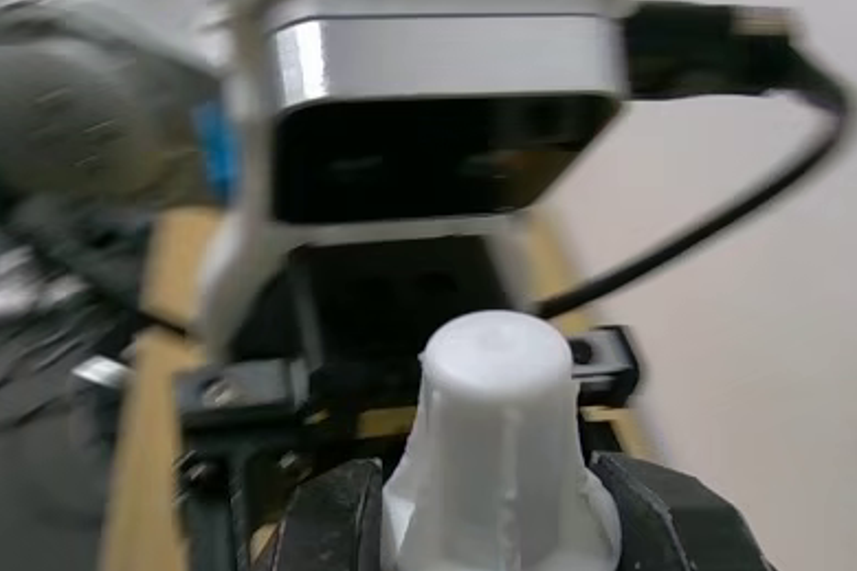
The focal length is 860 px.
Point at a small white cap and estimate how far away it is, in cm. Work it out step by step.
Position in the image: (502, 539)
Edge pixels: (384, 522), (617, 527)
Span in the image = √((617 − 384)² + (527 − 522)²) = 233 px
Actual span ≈ 2.4 cm
Depth = focal length × actual span ÷ span in the image = 860 × 2.4 ÷ 233 = 8.9 cm
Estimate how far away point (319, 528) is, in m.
0.082
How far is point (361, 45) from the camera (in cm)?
9.9
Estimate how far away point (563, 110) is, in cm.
10.8
